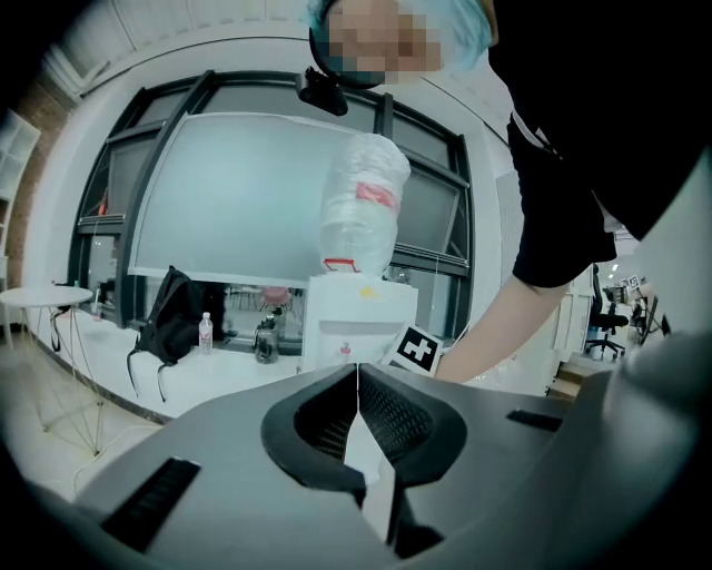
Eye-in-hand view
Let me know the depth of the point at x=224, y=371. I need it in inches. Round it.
Roughly 26 inches.

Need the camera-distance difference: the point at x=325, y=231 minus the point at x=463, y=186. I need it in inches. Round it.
Roughly -36 inches.

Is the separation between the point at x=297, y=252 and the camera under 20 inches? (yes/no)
No.

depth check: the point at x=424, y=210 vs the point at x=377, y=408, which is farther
The point at x=424, y=210.

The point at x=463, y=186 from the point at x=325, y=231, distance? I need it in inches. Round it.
Roughly 68 inches.

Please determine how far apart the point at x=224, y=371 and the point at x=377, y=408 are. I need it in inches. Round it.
Roughly 38 inches.

